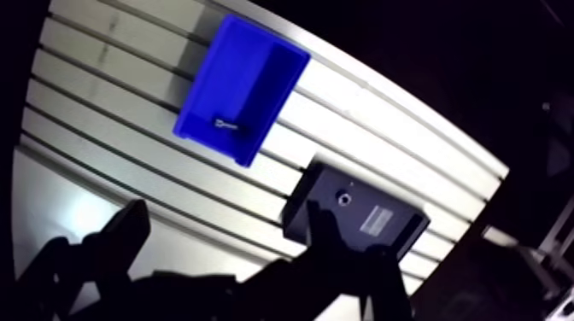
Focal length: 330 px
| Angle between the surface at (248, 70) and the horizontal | 2° |
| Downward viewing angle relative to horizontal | 67° |
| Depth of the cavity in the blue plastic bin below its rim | 69 millimetres |
